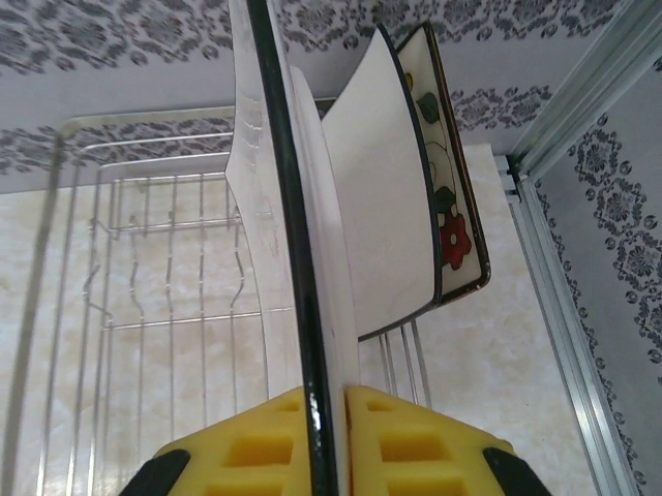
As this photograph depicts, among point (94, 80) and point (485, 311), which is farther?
point (485, 311)

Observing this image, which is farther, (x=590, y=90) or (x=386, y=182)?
(x=590, y=90)

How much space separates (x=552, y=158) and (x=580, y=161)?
0.144ft

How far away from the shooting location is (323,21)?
324mm

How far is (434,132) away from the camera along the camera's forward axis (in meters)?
0.284

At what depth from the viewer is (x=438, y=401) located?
41.5 centimetres

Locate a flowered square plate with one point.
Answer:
(447, 196)

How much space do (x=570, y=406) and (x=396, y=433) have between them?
1.438 feet

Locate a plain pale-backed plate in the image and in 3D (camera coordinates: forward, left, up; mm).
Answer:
[378,176], at (289, -33, 54)

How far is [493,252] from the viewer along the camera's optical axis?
0.472m

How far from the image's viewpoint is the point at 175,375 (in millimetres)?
416

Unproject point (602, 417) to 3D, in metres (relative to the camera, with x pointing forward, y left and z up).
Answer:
(0.449, -0.303, -0.185)

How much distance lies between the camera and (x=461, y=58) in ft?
1.246

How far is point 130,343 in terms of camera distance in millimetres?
426

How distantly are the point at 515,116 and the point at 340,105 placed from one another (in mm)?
251

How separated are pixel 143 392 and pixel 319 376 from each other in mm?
415

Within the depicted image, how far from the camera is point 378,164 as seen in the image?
0.290m

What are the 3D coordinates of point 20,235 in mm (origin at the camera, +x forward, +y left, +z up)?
(463, 358, 20)

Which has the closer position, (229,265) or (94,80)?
(94,80)
